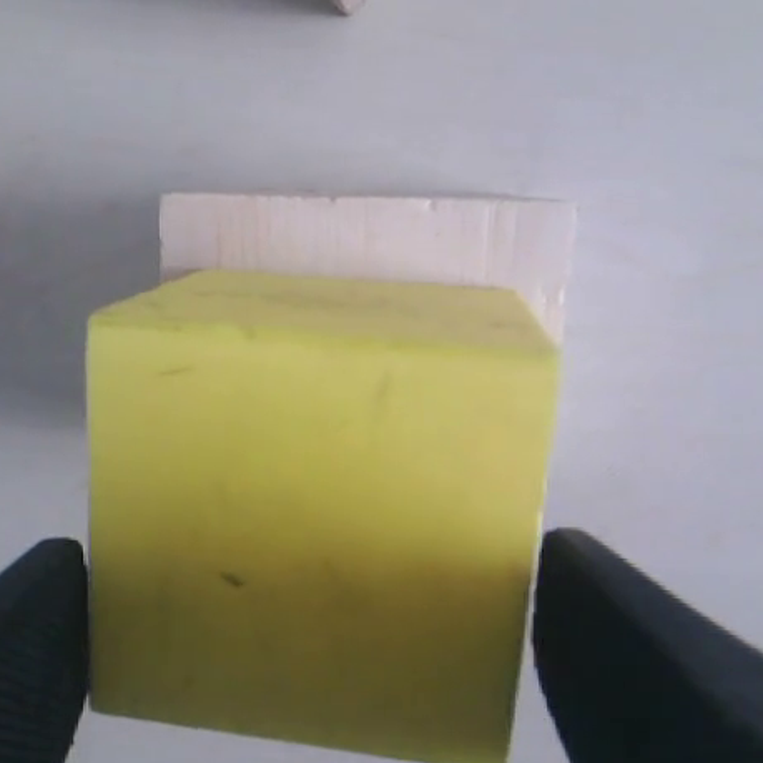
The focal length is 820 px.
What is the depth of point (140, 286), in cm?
25.2
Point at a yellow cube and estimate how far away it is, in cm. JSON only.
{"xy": [321, 449], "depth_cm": 10.1}
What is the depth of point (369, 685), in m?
0.107
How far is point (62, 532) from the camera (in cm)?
27.5
